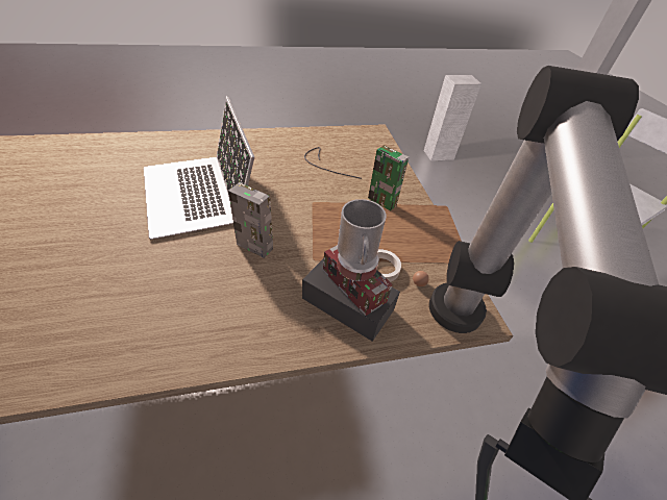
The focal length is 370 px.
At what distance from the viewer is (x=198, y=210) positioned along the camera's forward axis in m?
1.054

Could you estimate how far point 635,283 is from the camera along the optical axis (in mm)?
329

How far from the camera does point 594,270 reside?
0.354m

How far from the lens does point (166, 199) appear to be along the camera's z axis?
42.44 inches

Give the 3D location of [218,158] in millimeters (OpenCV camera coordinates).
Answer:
(-384, -304, 1219)

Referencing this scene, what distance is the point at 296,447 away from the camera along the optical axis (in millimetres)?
1496

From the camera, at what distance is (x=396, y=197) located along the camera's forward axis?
1.117 meters

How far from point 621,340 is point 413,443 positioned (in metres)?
1.445

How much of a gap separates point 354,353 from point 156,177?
2.725 feet

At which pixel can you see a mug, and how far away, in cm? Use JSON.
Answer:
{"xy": [361, 235], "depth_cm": 68.5}

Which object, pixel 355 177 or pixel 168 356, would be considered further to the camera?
pixel 355 177

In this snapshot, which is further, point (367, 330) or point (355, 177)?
point (355, 177)

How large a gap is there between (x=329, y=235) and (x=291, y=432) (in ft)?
3.151

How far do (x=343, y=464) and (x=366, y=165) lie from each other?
1.178 m

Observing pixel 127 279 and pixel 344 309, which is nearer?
pixel 344 309

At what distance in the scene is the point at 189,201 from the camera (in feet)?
3.536

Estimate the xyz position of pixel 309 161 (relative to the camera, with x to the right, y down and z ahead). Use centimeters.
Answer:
(-8.6, -31.0, 128.5)

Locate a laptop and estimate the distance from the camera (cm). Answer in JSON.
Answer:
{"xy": [198, 185], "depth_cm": 113.3}

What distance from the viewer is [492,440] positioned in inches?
16.85

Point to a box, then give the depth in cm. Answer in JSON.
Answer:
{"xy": [251, 219], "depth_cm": 88.2}
